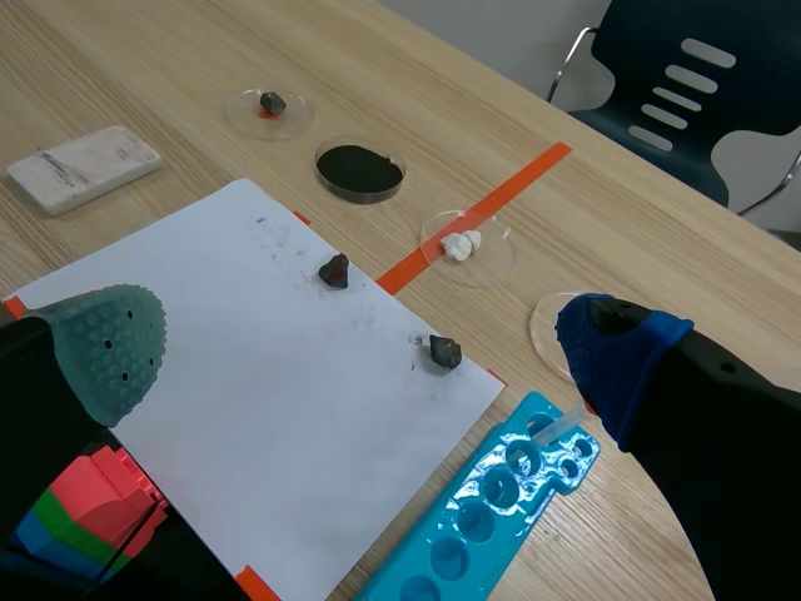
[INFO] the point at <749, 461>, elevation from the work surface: 10 inches
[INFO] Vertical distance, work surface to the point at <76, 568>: 1 inch
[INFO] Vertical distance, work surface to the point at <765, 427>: 11 inches
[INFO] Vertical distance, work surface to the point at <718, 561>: 10 inches
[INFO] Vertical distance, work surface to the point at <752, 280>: 0 inches
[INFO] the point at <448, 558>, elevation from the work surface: 3 inches
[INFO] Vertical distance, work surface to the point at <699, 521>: 10 inches
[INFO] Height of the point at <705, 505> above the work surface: 10 inches
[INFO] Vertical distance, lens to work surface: 13 inches
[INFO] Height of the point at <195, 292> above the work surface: 0 inches
